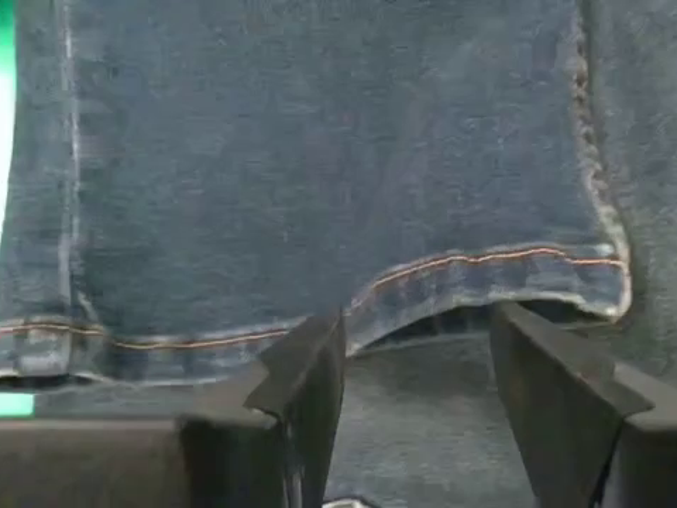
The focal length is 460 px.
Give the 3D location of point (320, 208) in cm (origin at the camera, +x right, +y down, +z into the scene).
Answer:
(-0.6, -1.5, 15.6)

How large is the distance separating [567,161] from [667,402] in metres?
0.085

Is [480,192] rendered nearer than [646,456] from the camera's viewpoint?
No

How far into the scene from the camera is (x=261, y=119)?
164 mm

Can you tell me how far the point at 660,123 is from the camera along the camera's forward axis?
12.6 centimetres

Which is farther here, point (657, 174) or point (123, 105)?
point (123, 105)

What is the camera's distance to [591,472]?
64mm

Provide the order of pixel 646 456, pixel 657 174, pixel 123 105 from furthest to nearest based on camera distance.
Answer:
pixel 123 105 → pixel 657 174 → pixel 646 456

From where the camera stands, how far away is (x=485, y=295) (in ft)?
0.395

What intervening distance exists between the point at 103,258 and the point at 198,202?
0.116 ft

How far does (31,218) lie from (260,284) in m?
0.078

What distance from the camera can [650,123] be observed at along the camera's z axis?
127mm

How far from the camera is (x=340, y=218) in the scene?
15.3 centimetres

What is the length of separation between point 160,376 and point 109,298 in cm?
3.0

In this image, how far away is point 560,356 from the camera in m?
0.073

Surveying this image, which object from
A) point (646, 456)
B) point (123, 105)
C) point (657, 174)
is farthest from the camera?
point (123, 105)

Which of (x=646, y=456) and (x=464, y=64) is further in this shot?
(x=464, y=64)

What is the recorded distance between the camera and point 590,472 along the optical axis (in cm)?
6.5

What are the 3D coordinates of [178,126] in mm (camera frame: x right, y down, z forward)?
(-57, -46, 169)

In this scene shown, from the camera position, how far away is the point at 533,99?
13.2 centimetres

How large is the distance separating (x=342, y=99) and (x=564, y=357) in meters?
0.115

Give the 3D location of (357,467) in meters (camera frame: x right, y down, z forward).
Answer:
(0.006, 0.069, 0.147)

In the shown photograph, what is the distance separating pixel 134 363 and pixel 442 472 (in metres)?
0.104
